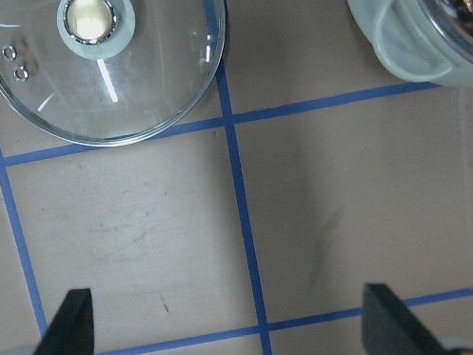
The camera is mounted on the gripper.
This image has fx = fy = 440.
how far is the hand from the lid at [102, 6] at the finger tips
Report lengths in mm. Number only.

300

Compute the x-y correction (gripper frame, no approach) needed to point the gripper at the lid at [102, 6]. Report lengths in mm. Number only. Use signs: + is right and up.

-90, 149

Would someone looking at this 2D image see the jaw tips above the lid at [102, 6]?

no

